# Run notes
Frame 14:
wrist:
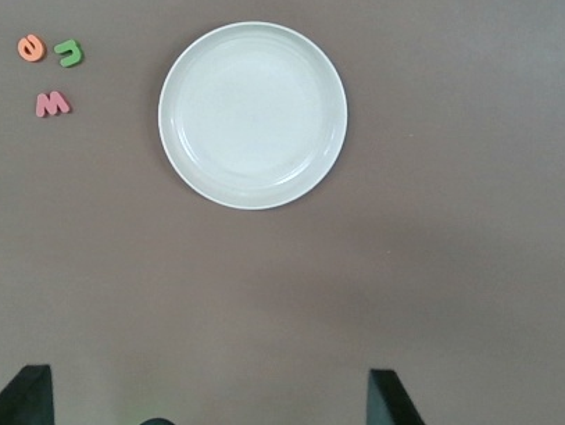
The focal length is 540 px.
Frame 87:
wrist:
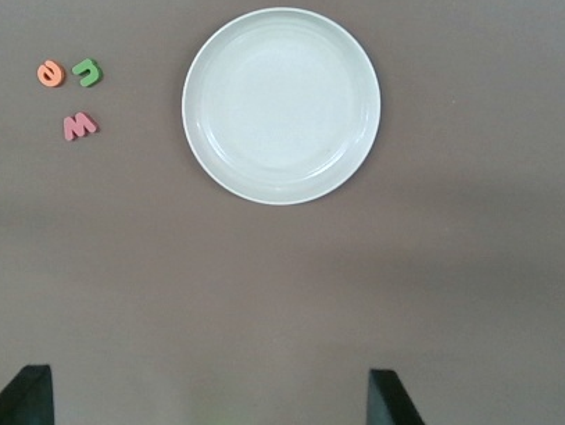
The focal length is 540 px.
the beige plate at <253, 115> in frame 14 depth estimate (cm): 57.8
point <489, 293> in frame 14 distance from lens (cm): 66.6
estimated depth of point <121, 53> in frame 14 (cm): 55.3
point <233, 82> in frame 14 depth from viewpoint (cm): 56.5
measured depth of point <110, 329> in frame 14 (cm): 65.2
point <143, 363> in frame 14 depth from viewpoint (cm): 66.9
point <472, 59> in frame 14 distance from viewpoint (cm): 58.1
